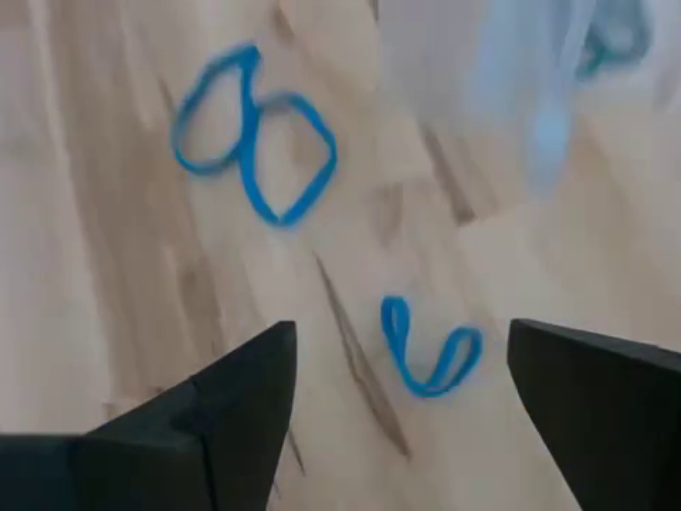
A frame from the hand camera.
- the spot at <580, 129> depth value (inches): 9.2
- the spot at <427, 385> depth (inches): 7.9
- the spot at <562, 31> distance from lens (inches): 9.8
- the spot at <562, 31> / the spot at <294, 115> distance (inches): 6.2
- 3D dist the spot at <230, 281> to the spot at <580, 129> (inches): 7.6
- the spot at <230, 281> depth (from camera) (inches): 8.4
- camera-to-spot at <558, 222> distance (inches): 8.7
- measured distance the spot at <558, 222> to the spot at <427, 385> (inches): 4.0
